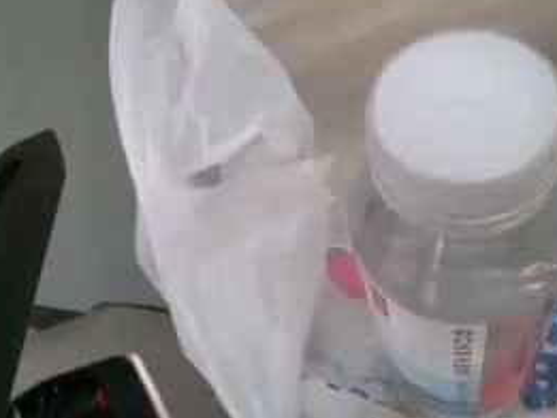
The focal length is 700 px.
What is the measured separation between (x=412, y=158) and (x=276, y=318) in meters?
0.129

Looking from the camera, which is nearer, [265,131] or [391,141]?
[391,141]

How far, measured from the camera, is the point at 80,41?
121.6 centimetres

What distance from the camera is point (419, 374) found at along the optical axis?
219 millimetres

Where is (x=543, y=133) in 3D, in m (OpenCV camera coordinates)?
(0.048, -0.014, 0.127)

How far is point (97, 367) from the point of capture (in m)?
0.816

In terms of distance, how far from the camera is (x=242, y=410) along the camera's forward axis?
233 mm

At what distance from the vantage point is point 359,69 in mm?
368

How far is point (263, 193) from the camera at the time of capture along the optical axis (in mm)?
266

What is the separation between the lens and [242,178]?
0.269m

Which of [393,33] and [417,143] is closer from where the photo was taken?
[417,143]

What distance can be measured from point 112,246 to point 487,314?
884 mm

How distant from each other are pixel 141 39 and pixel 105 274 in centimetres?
73.1

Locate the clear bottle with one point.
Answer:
(462, 220)

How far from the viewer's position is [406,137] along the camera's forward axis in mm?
132

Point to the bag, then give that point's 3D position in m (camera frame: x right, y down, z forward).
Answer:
[237, 124], at (-0.016, -0.034, 0.276)

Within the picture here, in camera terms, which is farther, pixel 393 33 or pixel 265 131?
pixel 393 33

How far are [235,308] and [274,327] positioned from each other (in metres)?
0.015

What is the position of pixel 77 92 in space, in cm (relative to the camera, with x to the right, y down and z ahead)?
(-33.5, -19.5, 116.0)
